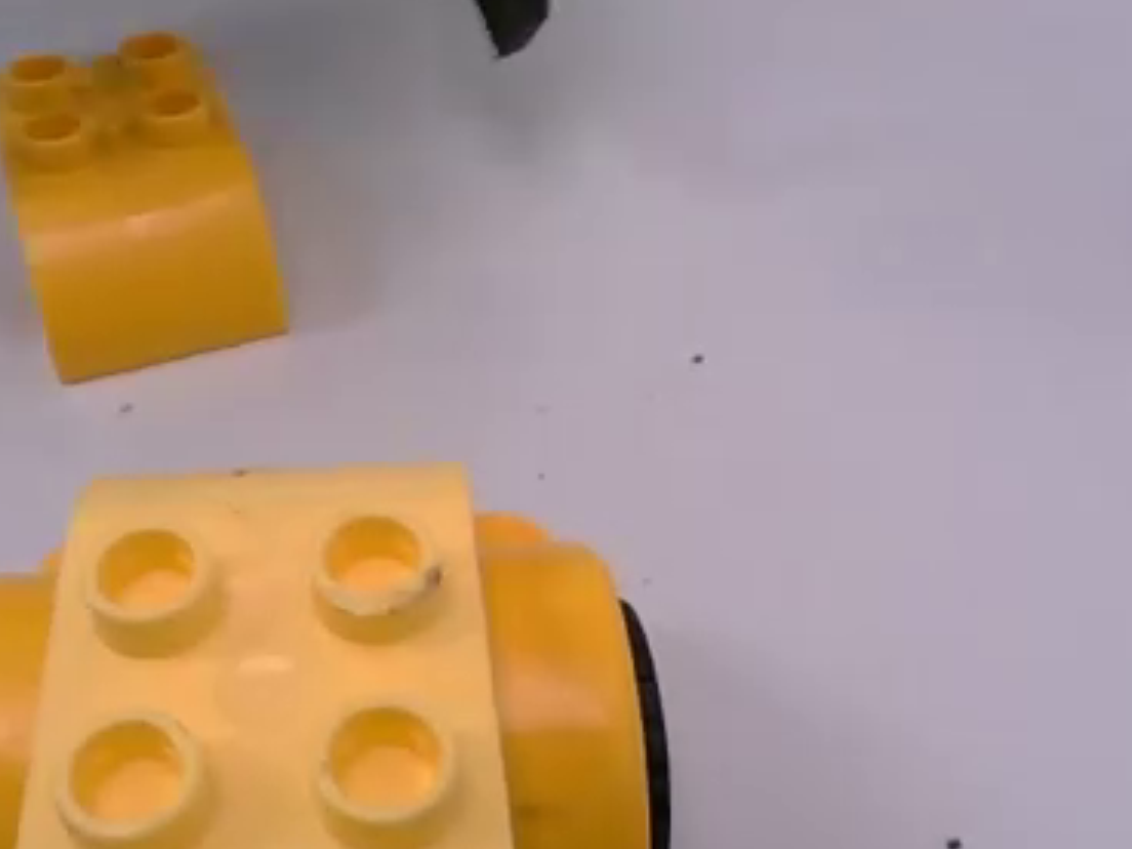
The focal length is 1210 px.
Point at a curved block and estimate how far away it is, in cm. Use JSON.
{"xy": [139, 235], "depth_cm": 15.7}
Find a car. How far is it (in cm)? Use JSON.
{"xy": [263, 789], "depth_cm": 8.2}
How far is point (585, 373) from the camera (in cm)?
16.3
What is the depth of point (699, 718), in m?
0.128
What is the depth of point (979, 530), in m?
0.143
